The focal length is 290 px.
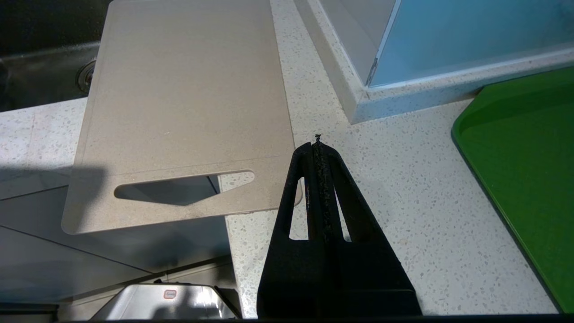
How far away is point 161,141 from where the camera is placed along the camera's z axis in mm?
339

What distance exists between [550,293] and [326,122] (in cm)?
28.2

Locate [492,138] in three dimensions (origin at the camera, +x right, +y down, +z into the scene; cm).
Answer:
(25.2, -3.3, 35.6)

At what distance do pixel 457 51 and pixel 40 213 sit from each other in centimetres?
60.1

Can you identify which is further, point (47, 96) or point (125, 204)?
point (47, 96)

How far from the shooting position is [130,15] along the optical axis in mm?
438

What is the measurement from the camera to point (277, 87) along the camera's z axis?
1.243 feet

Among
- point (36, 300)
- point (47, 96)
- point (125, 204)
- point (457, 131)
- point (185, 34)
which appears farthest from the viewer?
point (36, 300)

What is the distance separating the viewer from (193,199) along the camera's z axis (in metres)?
0.326

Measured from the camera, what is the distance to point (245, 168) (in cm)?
32.4

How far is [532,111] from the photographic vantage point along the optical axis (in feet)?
1.231

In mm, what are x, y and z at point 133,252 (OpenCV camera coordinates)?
(-397, 224, 737)

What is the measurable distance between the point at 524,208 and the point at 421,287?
0.153m

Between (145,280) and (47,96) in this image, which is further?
(145,280)

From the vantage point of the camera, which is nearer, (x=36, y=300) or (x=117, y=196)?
(x=117, y=196)

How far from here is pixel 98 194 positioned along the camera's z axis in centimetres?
31.0

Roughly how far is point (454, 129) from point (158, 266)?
0.924m

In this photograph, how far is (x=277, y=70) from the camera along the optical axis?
392 millimetres

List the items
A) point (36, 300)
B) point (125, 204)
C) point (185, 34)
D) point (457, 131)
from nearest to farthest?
point (125, 204)
point (457, 131)
point (185, 34)
point (36, 300)

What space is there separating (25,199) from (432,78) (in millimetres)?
544

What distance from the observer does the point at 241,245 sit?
29.5cm

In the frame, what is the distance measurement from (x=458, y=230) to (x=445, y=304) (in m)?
0.077

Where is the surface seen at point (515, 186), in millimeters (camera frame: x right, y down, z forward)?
(258, 24, 327)
